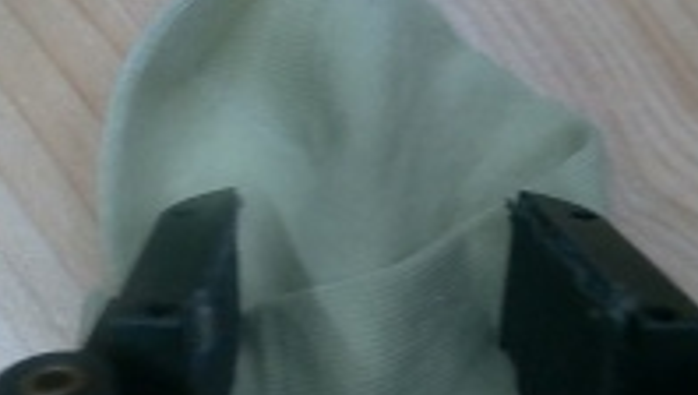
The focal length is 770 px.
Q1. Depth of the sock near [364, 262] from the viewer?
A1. 4 inches

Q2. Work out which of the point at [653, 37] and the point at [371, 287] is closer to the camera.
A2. the point at [371, 287]

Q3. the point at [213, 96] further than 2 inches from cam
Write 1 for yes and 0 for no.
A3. 1

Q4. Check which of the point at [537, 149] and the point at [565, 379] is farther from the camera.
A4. the point at [537, 149]

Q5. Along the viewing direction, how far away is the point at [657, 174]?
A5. 5 inches

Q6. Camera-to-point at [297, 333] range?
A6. 4 inches

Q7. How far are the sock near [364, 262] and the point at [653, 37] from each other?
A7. 3 inches

